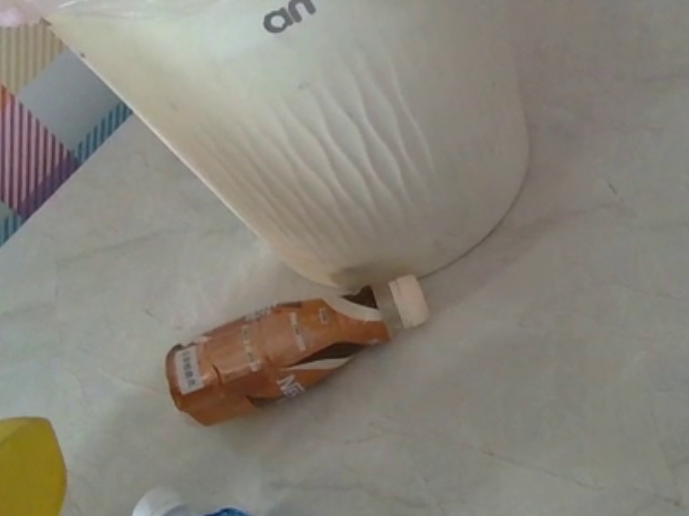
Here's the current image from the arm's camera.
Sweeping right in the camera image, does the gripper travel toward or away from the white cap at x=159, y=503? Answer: away from
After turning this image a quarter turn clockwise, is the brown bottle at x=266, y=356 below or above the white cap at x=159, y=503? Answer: below
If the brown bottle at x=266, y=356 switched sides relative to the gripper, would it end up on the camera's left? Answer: no
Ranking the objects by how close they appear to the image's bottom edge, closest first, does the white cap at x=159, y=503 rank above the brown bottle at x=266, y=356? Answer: yes
